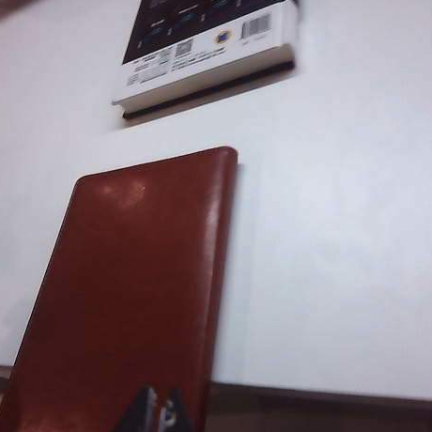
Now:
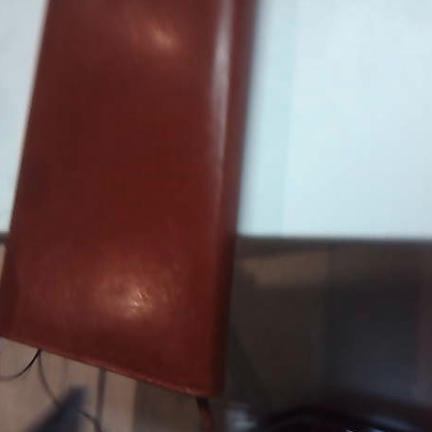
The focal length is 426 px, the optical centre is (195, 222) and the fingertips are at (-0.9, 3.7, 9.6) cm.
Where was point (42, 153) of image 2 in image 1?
[56, 300]
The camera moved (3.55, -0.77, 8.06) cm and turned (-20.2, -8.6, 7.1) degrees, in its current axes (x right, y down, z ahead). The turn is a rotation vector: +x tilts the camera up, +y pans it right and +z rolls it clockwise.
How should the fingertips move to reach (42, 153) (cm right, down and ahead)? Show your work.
In image 1: (56, 300)
Lens distortion: small
Corrected for the turn = (56, 300) rotated by (20.2, 8.6, -7.1) degrees = (126, 160)
Parallax in x = 126 - 42 = 84 px
Pixels from centre = 126 - 195 = -69 px
Depth = (focal length × move right - pixels from centre × move ahead) / parallax = (426 × 3.55 - (-69) × 8.06) / 84 = (1512.3 - (-556.14)) / 84 = 2068.44 / 84 = 24.6 cm
Right of the camera = (x - centre x) × depth / focal length = (42 - 195) × 24.6 / 426 = -8.8 cm
Down from the camera = (y - centre y) × depth / focal length = (153 - 222) × 24.6 / 426 = -4.0 cm
From the fingertips = (right, down, depth) - fingertips = (-8.8, -4.0, 24.6) - (-0.9, 3.7, 9.6) = (-7.9, -7.7, 15.0) cm
Would the fingertips close on that exact spot? no
